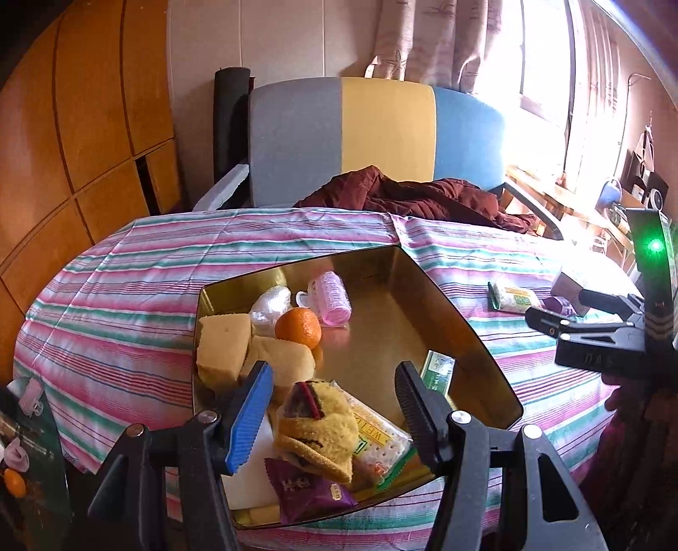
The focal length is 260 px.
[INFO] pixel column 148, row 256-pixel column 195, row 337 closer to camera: Pixel column 195, row 337
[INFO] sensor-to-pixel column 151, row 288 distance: 38.1 cm
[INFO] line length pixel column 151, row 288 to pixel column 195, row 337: 23.5 cm
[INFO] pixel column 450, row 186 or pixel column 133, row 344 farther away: Pixel column 450, row 186
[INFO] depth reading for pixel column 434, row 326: 30.8 cm
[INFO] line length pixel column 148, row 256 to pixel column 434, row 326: 55.6 cm
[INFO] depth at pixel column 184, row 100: 89.9 cm
